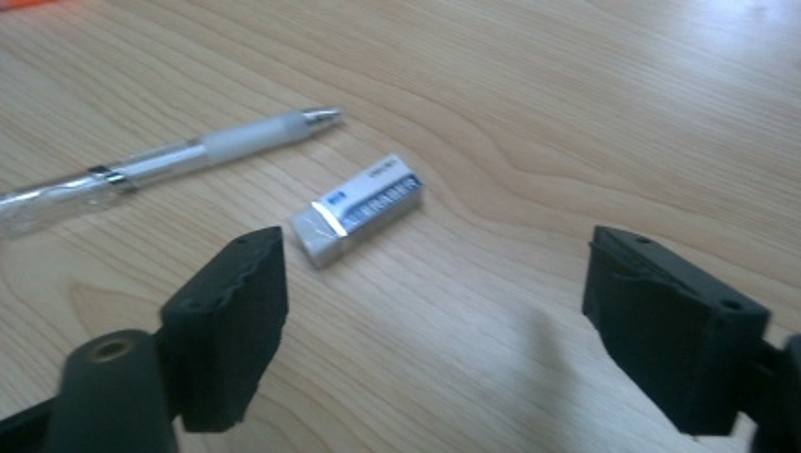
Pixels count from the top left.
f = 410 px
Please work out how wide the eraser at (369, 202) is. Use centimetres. 1.8
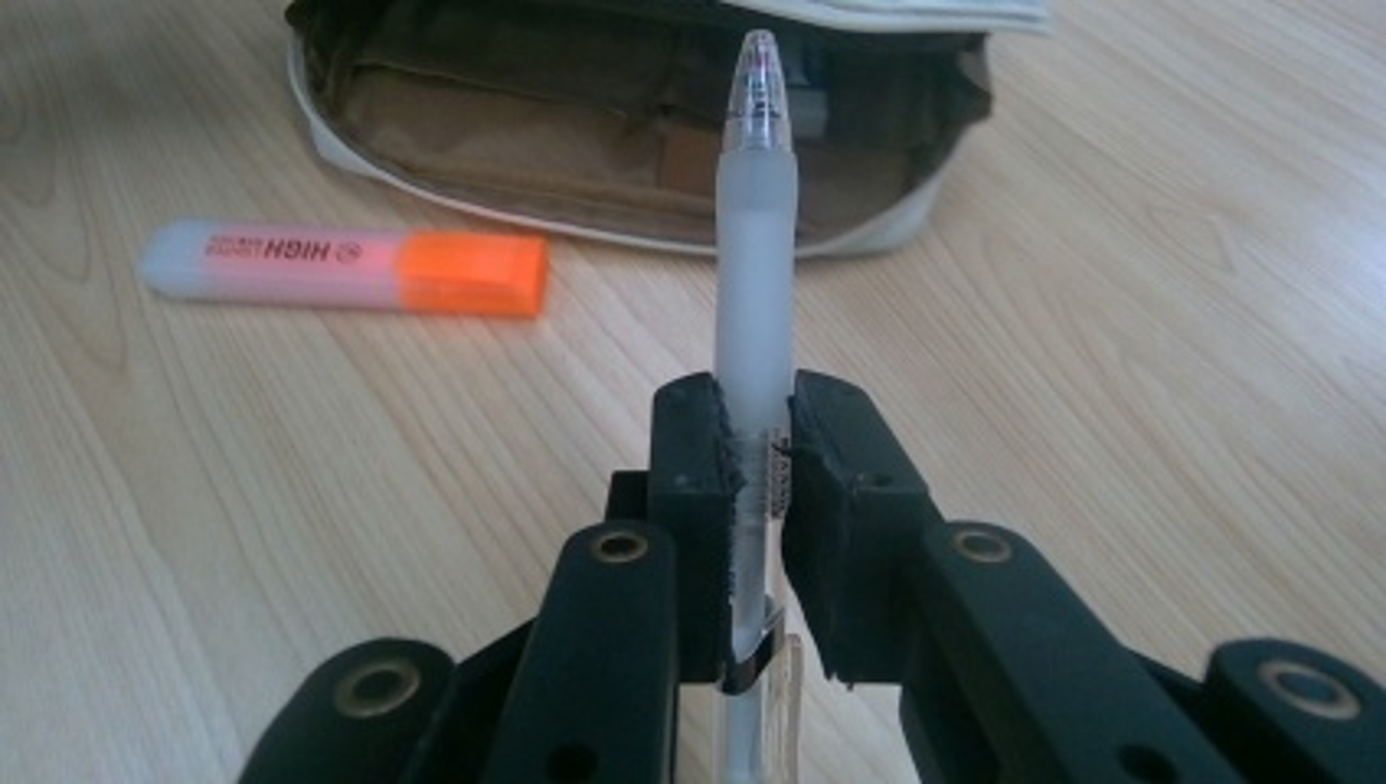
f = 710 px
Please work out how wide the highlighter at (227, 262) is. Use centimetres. 2.3
